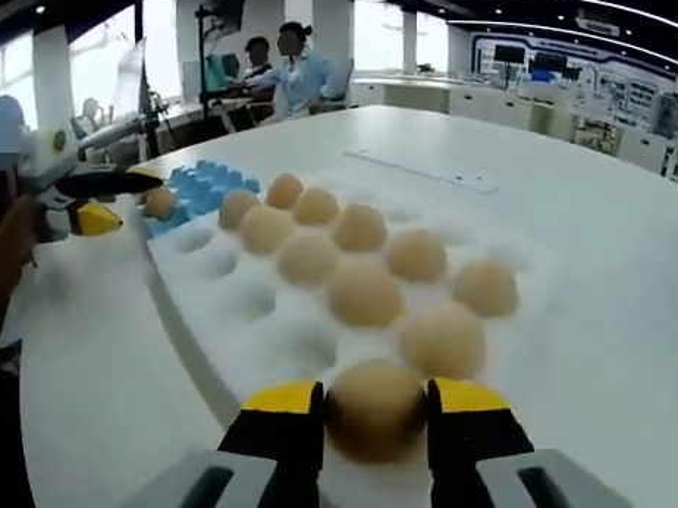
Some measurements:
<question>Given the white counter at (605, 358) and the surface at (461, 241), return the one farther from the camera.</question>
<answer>Probably the surface at (461, 241).</answer>
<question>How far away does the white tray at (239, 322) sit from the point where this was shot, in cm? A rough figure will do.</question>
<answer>Somewhere near 17 centimeters.</answer>
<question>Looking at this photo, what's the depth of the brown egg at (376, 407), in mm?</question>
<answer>Estimated at 97 millimeters.</answer>
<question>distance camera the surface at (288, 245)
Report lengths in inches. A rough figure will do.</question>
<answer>9 inches.</answer>
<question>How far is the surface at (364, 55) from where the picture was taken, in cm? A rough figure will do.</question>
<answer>489 centimeters or so.</answer>
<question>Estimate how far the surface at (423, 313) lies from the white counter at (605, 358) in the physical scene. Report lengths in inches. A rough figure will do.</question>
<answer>I'd say 6 inches.</answer>
